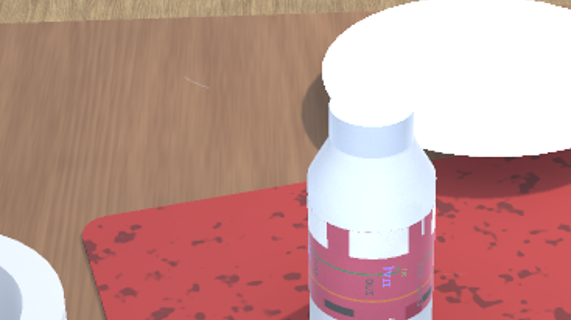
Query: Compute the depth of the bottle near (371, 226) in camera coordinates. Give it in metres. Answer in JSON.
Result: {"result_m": 0.587}
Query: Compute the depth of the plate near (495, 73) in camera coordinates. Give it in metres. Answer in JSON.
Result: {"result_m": 0.785}
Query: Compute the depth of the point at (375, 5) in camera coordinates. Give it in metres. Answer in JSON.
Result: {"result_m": 2.478}
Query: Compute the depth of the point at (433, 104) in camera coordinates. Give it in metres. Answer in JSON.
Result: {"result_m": 0.763}
